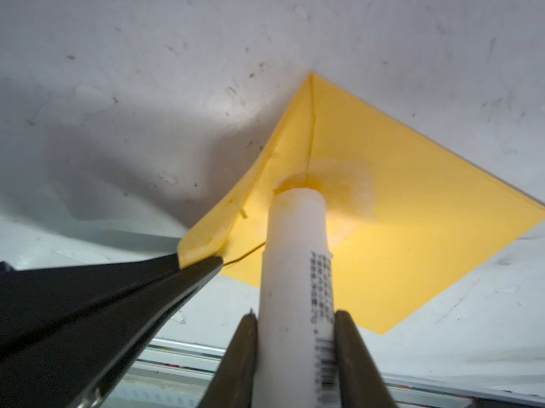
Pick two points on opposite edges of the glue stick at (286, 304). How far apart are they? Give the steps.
True span: about 2.3 cm
Endpoints: (259, 304), (333, 304)
Span in the image = 333 - 259 = 74 px
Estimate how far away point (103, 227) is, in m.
0.14
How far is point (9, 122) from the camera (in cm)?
10.7
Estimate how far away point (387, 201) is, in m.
0.11
